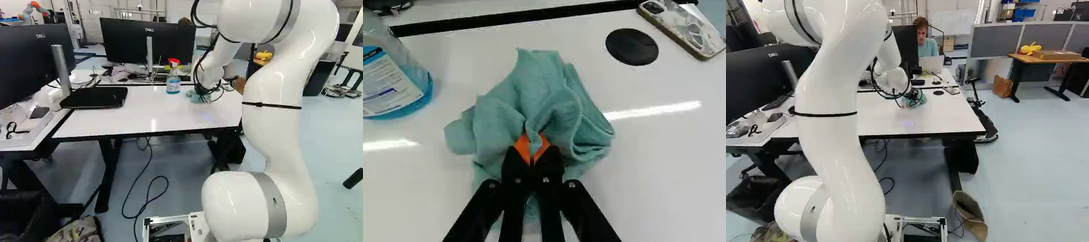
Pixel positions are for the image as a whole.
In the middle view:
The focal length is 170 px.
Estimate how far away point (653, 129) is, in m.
0.234
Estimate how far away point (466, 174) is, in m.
0.210
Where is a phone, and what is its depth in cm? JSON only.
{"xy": [685, 27], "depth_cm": 30.7}
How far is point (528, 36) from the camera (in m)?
0.313
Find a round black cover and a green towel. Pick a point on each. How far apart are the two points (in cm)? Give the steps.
Round black cover: pixel (632, 46), depth ≈ 29.9 cm
Green towel: pixel (534, 88), depth ≈ 16.2 cm
Difference in the image plane ≈ 19.9 cm
Depth difference = 29.9 - 16.2 = 13.7 cm
Straight-line distance = √(difference in the image plane² + depth difference²) = √(19.9² + 13.7²) = 24.2 cm
